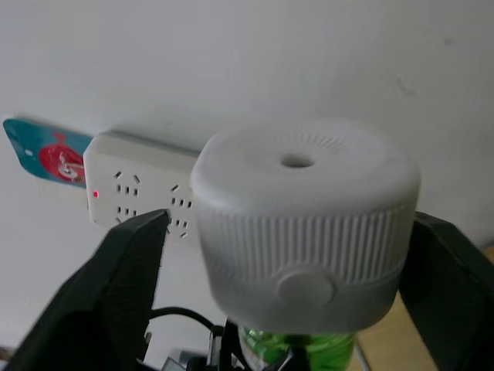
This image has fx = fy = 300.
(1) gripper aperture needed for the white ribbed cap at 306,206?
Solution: That'd be about 5.2 cm.
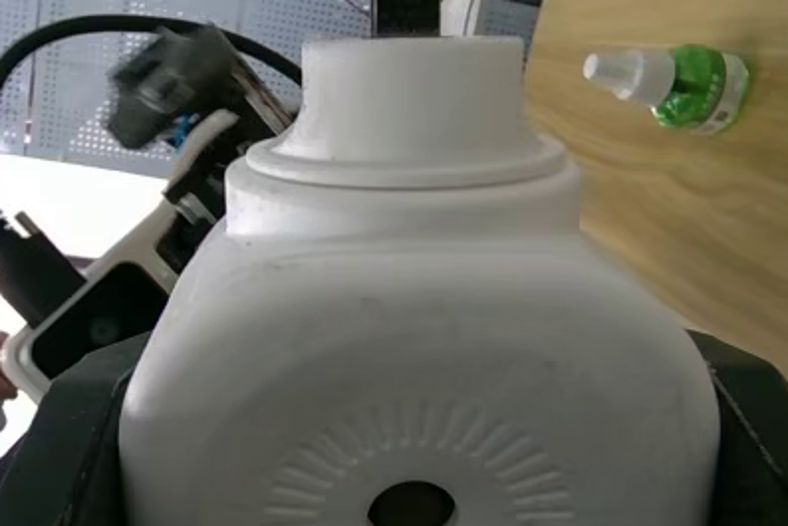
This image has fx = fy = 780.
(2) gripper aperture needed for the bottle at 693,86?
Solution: That'd be about 3.9 cm.
